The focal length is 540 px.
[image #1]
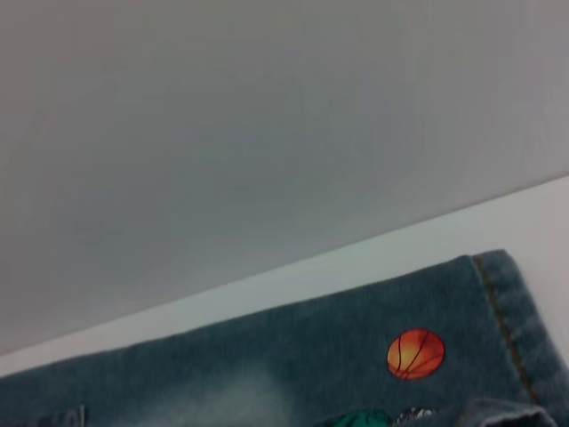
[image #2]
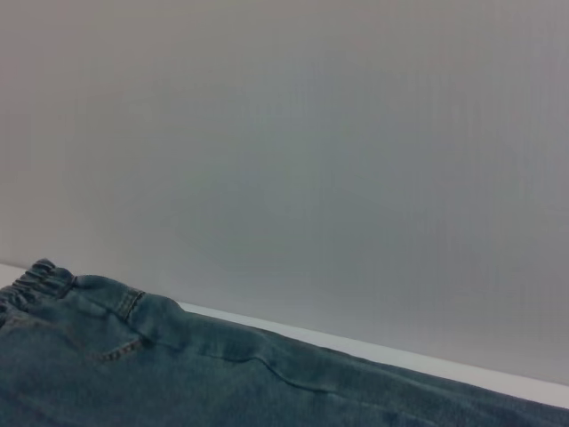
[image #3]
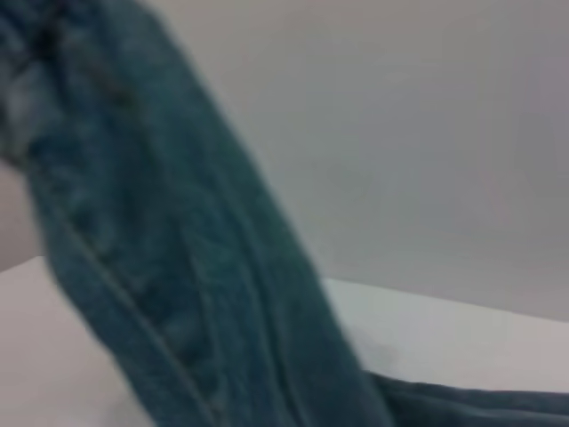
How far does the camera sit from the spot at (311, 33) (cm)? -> 36.6
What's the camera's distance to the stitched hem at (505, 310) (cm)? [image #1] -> 24.0
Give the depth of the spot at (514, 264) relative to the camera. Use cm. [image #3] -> 35.9
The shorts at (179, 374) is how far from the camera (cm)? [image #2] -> 39.1
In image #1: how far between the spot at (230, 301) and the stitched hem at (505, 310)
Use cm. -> 18.0
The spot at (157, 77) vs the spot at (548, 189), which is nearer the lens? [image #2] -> spot at (548, 189)
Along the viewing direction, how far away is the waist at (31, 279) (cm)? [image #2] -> 57.1
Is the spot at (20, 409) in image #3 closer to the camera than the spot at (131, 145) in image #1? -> no
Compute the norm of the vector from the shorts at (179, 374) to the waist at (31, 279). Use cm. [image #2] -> 26.7
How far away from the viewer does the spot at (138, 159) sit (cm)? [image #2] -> 49.5
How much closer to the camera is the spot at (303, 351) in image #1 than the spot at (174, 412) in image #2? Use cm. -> 6.4
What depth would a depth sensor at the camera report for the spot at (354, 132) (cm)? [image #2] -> 37.8
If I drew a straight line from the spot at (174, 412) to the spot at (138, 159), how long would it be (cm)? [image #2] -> 24.1
